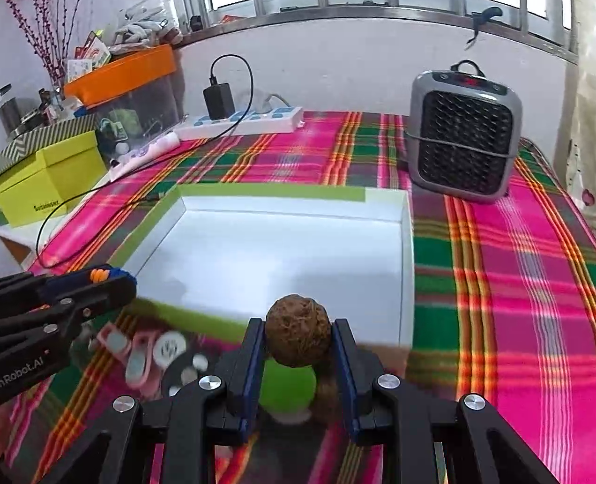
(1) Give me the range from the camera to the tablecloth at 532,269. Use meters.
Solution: 0.198
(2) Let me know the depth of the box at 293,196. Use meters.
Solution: 0.270
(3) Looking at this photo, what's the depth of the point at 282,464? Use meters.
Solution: 0.126
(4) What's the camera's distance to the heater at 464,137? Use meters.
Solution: 0.232
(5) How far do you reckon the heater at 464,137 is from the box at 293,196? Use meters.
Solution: 0.178
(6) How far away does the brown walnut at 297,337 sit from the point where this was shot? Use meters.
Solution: 0.106
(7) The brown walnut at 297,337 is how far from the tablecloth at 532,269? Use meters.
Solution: 0.232
